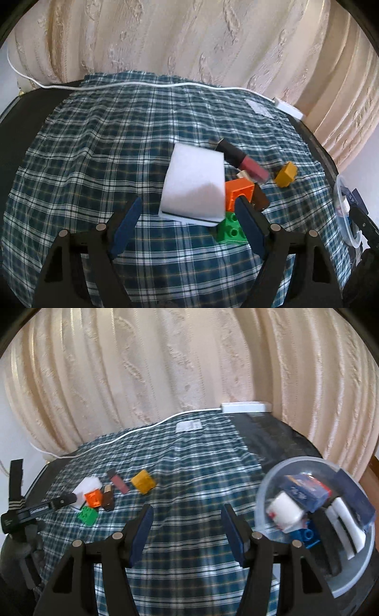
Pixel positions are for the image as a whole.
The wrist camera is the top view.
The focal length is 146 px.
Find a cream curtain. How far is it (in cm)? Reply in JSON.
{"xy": [189, 42], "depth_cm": 28.6}
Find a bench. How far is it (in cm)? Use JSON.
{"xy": [95, 154], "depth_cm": 16.1}
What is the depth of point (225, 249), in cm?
12.7
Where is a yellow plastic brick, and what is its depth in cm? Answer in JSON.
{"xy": [286, 174], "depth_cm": 17.9}
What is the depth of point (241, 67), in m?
0.35
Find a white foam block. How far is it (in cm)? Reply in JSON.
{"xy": [194, 187], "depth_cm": 13.4}
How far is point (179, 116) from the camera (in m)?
0.25
